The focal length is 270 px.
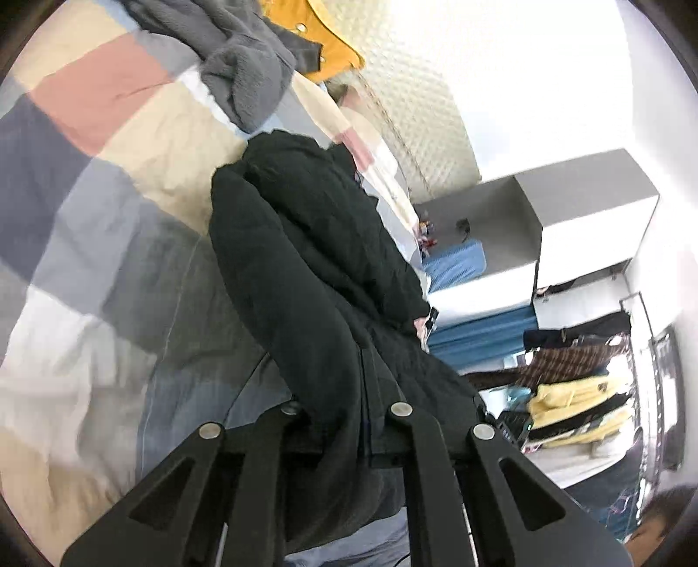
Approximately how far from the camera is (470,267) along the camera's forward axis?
1523mm

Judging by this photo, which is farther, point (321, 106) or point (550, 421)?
point (550, 421)

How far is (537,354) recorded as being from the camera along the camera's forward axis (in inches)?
41.07

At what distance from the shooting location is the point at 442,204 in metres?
1.629

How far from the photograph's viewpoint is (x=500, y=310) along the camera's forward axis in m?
2.072

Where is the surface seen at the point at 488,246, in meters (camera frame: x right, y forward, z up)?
(0.988, 1.655, 0.280)

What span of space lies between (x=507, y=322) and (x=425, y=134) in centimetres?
169.9

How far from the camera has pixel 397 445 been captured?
63 mm

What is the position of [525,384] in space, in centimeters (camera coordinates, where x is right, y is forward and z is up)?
(90.4, 107.0, -48.9)

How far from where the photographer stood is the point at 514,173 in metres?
1.415

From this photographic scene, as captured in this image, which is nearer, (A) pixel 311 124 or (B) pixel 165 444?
(B) pixel 165 444

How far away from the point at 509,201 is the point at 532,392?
4.094 ft

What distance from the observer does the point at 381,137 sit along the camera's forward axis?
3.410 feet

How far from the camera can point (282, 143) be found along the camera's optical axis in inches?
12.54

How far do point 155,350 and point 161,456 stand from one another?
105 millimetres

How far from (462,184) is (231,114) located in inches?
57.33

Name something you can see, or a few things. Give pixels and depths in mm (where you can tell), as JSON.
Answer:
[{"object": "black padded coat", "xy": [314, 271]}, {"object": "grey fleece garment", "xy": [244, 73], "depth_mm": 339}, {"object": "patchwork quilt", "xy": [100, 183]}, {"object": "yellow garment", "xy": [323, 39]}]

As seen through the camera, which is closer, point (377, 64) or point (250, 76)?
point (250, 76)
